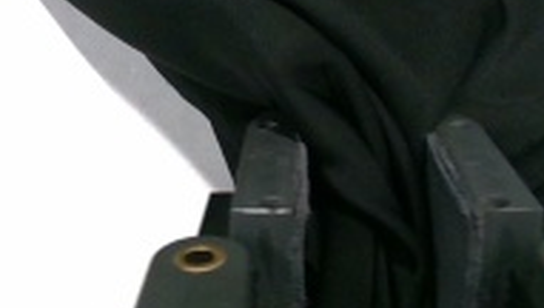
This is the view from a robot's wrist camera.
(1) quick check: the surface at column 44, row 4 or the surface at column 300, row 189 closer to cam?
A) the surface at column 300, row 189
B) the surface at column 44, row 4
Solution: A) the surface at column 300, row 189
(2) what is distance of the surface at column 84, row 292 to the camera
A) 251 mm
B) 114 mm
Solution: B) 114 mm
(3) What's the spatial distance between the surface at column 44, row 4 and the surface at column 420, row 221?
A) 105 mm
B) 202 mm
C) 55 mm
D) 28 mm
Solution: A) 105 mm
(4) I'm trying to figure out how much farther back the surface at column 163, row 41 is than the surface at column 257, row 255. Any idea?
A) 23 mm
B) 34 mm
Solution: B) 34 mm
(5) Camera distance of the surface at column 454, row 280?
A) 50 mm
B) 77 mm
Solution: B) 77 mm
